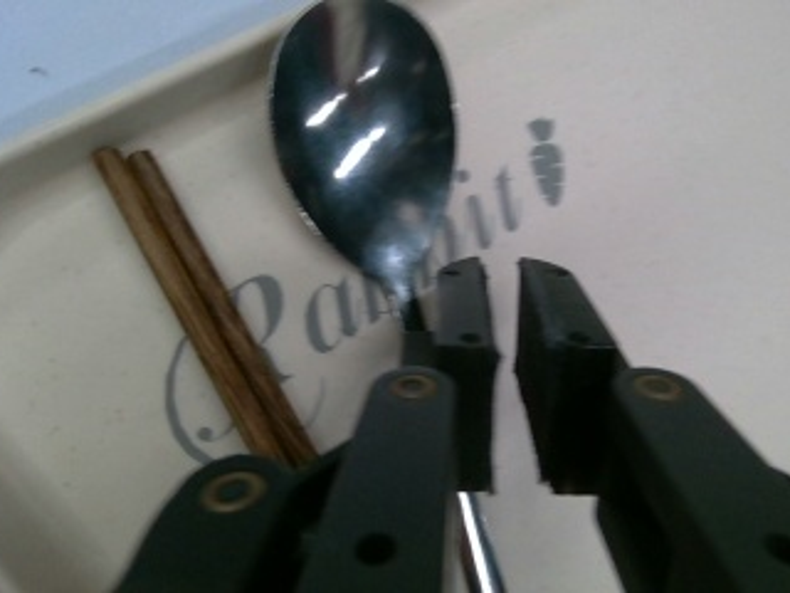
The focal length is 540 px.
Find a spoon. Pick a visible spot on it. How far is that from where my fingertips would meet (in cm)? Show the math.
Where the fingertips would meet: pixel (494, 305), depth ≈ 11.2 cm
Spoon: pixel (361, 112), depth ≈ 9.9 cm
Ahead = object depth − fingertip depth = 9.9 − 11.2 = -1.3 cm
Right of the fingertips ≈ -2.6 cm
Down from the fingertips ≈ -3.6 cm
Straight-line distance = √(ahead² + right² + down²) = √((-1.3)² + (-2.6)² + (-3.6)²) = 4.6 cm
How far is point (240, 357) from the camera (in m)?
0.099
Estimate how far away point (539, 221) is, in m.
0.124
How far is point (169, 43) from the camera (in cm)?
10.2
